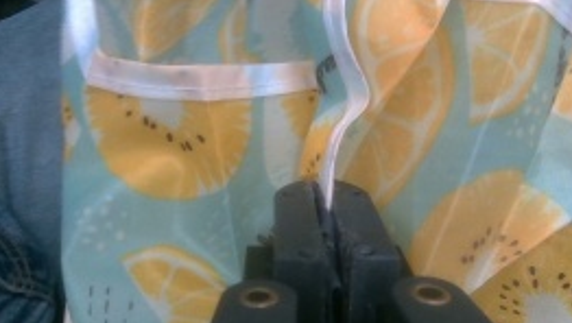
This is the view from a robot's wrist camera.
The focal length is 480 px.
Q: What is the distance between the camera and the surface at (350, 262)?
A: about 0.078 m
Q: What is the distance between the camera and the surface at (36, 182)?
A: about 0.250 m
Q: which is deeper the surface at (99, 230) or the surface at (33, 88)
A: the surface at (33, 88)
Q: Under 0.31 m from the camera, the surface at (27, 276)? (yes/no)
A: yes
